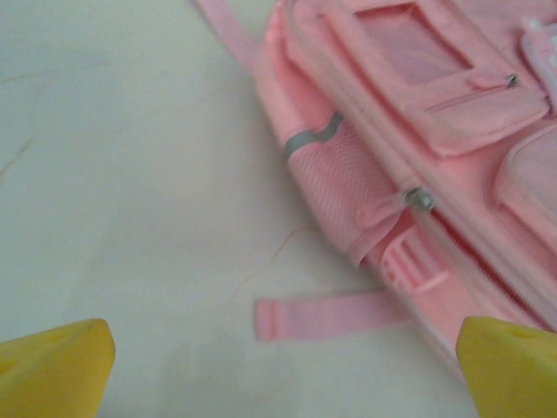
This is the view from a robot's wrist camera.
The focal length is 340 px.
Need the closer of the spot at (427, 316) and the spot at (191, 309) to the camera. spot at (427, 316)
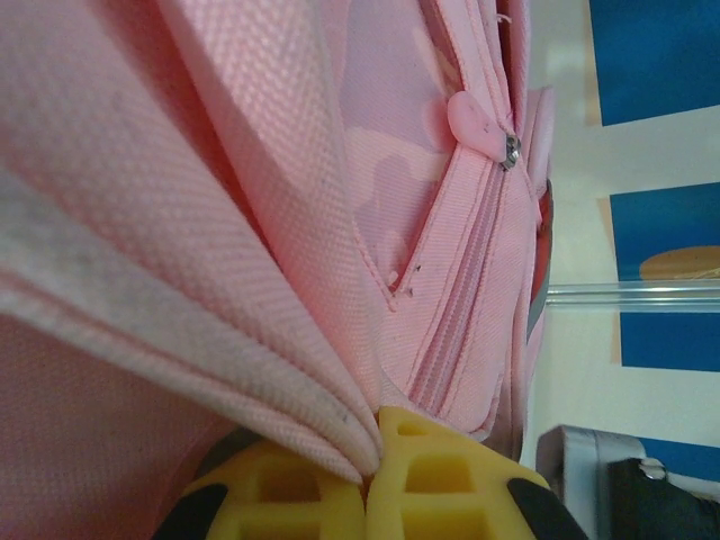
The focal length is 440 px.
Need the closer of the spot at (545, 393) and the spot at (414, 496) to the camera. spot at (414, 496)
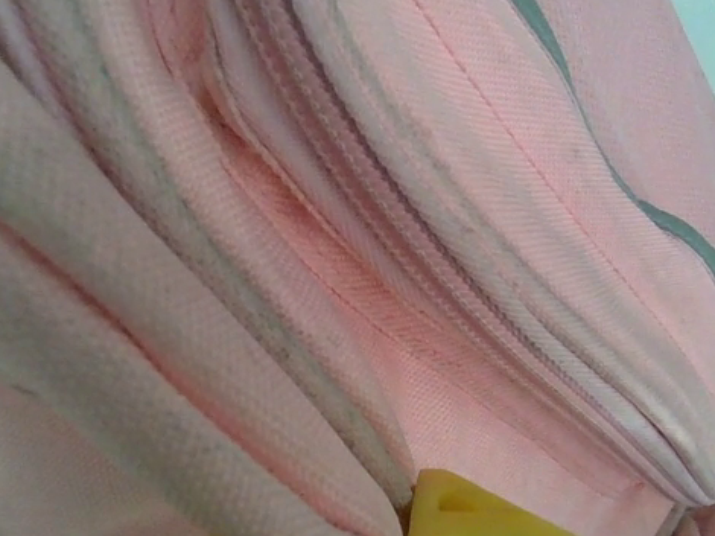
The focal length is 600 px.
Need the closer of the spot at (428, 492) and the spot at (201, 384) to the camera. spot at (201, 384)
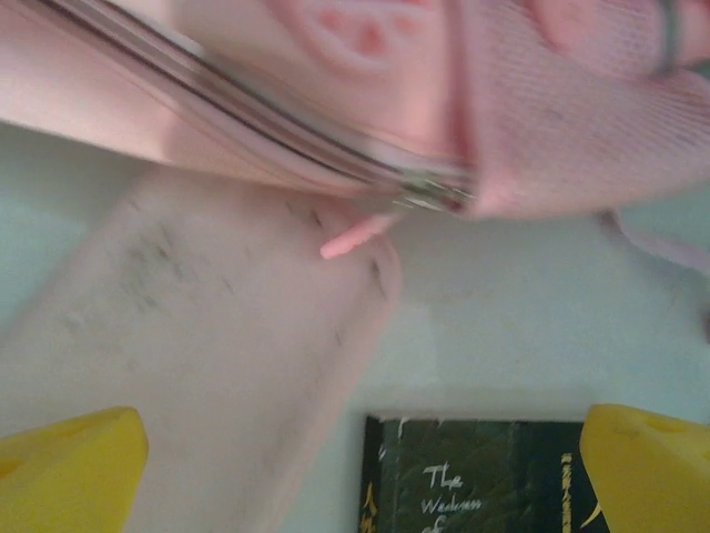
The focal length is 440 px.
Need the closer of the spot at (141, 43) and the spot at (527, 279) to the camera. spot at (141, 43)
